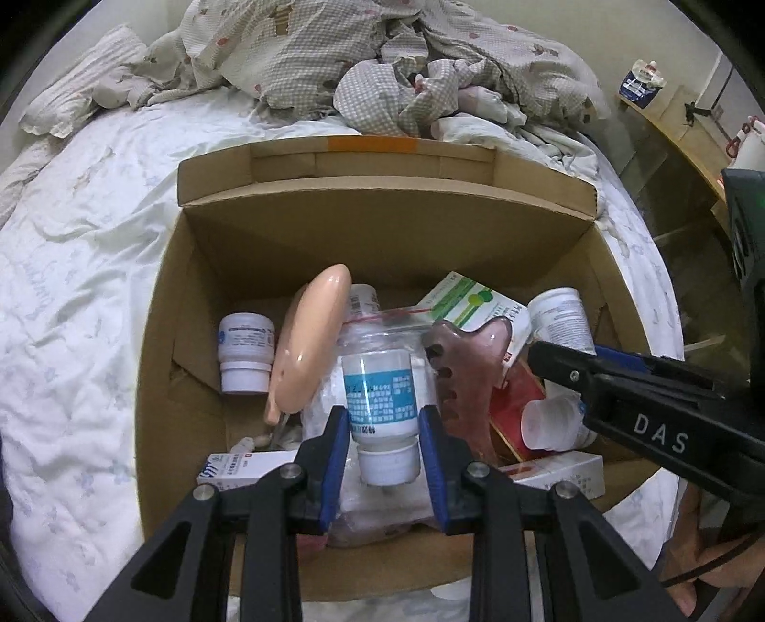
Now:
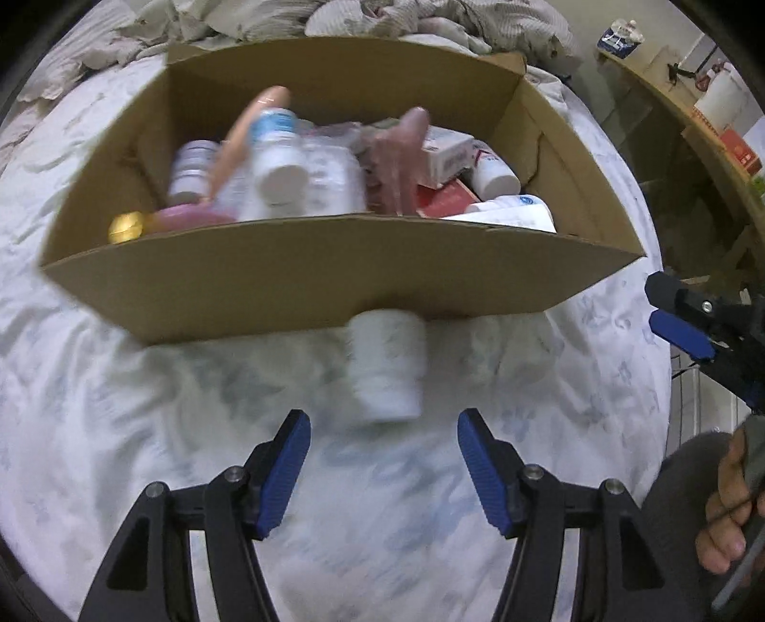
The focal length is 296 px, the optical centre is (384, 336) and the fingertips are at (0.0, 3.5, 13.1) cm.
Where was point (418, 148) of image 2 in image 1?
[499, 365]
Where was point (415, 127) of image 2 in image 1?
[496, 343]
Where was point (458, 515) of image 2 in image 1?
out of view
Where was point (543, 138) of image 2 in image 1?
[605, 309]
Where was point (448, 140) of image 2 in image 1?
[519, 325]
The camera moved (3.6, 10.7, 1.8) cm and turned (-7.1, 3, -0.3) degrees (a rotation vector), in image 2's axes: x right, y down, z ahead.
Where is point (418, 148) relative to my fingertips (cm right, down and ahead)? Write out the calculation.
Same point in image 1: (499, 365)
Lens distortion: too large to triangulate
Depth by eye ≈ 14.8 cm
Right of the camera ≈ 2.0 cm
Down from the camera ≈ -11.1 cm
From the fingertips = (right, down, depth) - fingertips = (2.0, -11.1, 14.8) - (0.0, 3.5, 13.1) = (2.0, -14.6, 1.7) cm
Between the fingers? no
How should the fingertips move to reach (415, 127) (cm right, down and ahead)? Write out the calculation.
Same point in image 1: (496, 343)
Lens distortion: too large to triangulate
Depth by eye ≈ 14.1 cm
Right of the camera ≈ 1.8 cm
Down from the camera ≈ -12.2 cm
From the fingertips = (right, down, depth) - fingertips = (1.8, -12.2, 14.1) - (0.0, 3.5, 13.1) = (1.8, -15.7, 1.0) cm
Between the fingers? no
